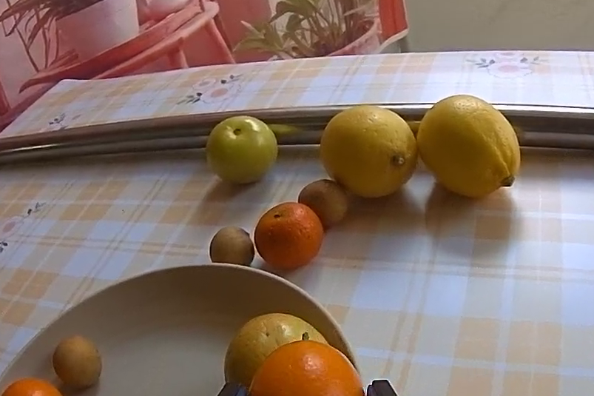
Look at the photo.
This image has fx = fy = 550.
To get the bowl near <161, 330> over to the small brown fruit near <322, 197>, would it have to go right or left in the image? right
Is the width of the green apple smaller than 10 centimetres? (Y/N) Y
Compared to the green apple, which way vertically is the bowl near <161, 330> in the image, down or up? down
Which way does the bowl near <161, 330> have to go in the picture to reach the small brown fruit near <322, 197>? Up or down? up
